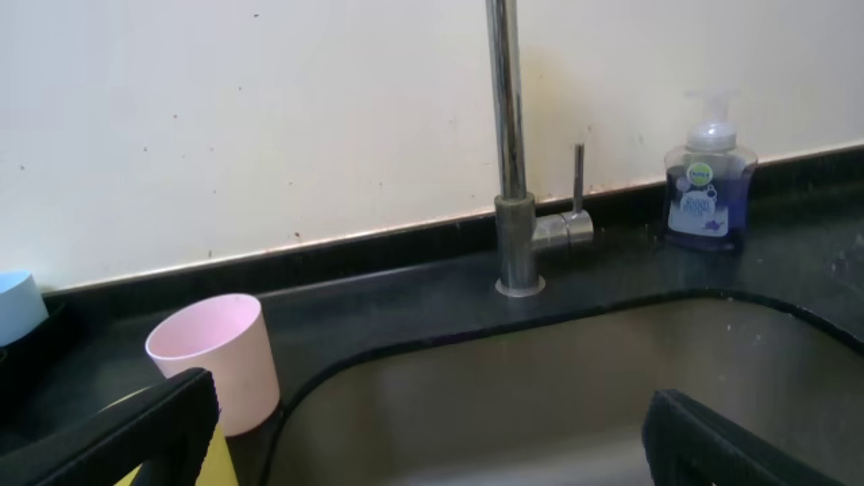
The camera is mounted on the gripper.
(1) Where does the pink cup sit laterally compared with the fingertips, in cm?
Solution: 18cm left
(2) What advance is still needed to bring the fingertips level with the pink cup, in cm?
Solution: 19cm
